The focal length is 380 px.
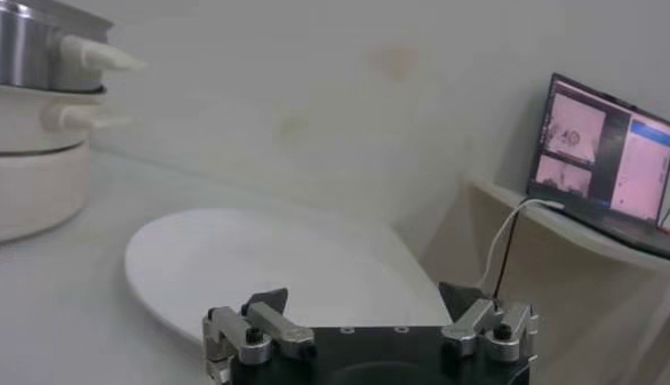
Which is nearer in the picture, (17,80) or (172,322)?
(172,322)

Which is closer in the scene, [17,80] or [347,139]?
[17,80]

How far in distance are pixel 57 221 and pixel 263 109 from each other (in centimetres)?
41.2

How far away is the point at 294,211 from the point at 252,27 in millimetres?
343

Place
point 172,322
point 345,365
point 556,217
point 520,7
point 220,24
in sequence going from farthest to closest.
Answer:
point 520,7
point 220,24
point 556,217
point 172,322
point 345,365

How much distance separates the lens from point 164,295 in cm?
32.9

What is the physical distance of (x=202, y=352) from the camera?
30.3cm

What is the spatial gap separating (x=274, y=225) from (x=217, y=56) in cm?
35.0

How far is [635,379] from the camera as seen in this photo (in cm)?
81.5

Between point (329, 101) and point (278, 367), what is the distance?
65.2 centimetres

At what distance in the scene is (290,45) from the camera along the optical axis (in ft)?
2.331

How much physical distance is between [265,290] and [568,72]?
79.6 centimetres

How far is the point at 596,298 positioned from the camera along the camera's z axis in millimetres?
926

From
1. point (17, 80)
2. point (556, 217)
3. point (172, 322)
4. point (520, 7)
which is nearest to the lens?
point (172, 322)

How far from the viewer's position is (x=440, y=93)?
775 mm

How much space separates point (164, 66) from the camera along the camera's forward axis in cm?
68.9

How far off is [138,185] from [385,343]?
1.849 feet

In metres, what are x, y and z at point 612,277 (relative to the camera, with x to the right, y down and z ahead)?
(0.706, 0.215, 0.917)

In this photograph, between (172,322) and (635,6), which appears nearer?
(172,322)

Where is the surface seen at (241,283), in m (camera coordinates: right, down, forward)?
(-0.101, 0.100, 0.412)

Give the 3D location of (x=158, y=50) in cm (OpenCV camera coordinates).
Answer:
(-31.2, -25.0, 68.2)

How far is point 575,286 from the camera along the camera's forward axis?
35.66 inches

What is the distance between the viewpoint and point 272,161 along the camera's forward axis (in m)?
0.757
